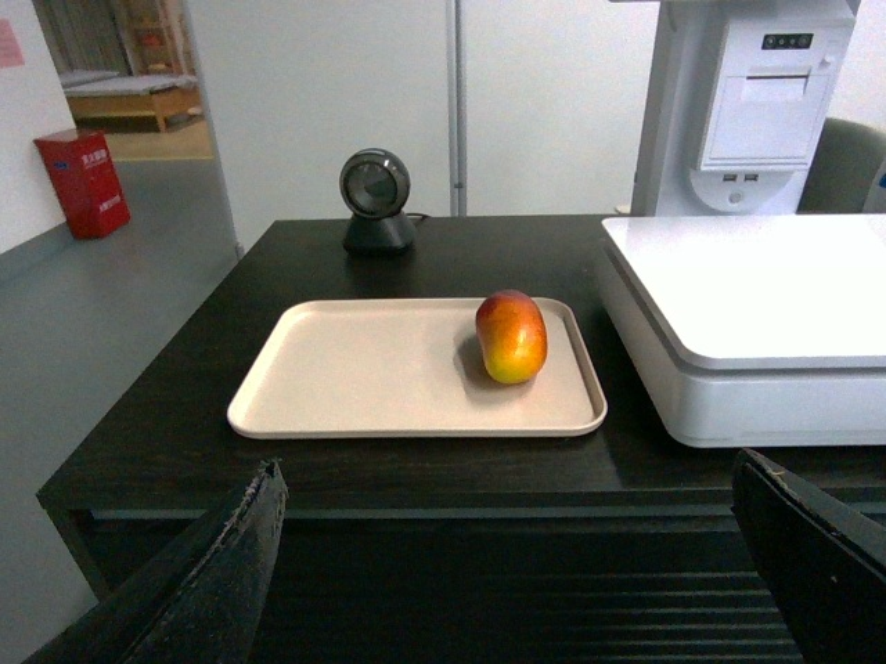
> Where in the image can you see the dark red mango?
<510, 335>
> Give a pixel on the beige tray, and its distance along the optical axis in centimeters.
<360, 375>, 50 cm
